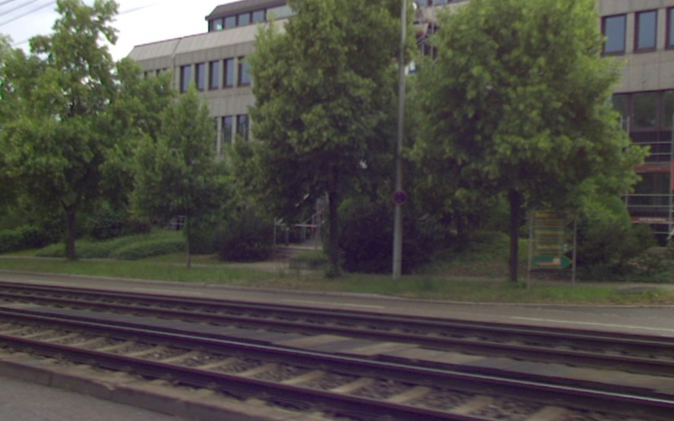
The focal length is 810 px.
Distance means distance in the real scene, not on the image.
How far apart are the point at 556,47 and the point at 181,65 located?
106 ft

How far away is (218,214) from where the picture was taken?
30593 mm

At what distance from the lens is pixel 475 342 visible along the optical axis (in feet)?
31.6

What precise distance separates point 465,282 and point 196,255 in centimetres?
1827

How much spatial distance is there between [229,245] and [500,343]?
2608 centimetres

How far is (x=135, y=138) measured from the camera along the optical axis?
36.2m

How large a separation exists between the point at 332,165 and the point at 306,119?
164 cm

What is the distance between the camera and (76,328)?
11.5 metres

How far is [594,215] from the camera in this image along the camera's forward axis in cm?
2622

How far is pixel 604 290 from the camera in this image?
20.8 m

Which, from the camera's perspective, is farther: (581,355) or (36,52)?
(36,52)

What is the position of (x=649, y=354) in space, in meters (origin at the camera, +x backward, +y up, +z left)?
(-9.82, -1.69, -3.74)

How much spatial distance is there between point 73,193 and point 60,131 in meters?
3.51

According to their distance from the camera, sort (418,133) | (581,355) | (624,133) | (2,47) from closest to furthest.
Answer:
(581,355) < (624,133) < (418,133) < (2,47)

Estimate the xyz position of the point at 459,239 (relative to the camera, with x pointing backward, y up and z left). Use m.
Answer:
(-31.40, -1.11, -4.72)

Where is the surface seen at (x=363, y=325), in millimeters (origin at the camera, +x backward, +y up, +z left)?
(-12581, -1741, -410)

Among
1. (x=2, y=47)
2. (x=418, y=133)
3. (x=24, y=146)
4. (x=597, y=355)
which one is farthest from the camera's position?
(x=2, y=47)

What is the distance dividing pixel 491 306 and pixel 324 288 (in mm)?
6295

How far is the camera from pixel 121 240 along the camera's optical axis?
46.2 meters

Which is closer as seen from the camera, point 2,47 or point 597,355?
point 597,355

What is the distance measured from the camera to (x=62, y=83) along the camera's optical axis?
34.3 metres

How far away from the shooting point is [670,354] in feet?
31.4

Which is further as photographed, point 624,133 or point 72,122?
point 72,122
